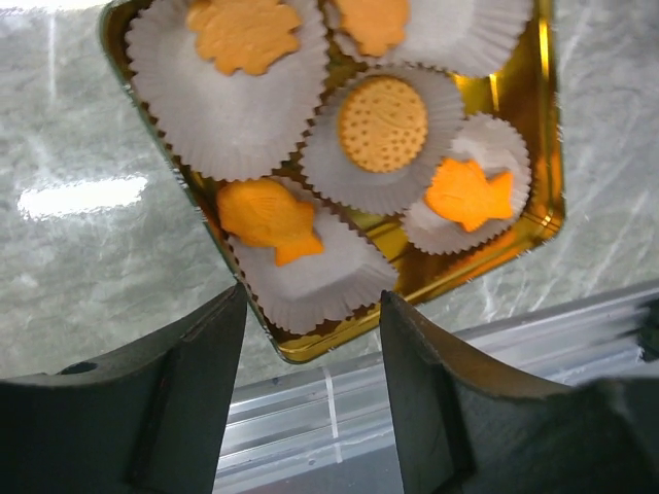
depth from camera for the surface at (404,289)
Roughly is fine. ~23 centimeters
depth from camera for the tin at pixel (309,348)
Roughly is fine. ~21 centimeters
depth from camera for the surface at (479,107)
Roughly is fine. ~22 centimeters
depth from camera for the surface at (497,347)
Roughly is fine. ~33 centimeters
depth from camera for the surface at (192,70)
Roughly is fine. ~18 centimeters
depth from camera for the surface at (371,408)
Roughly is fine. ~31 centimeters
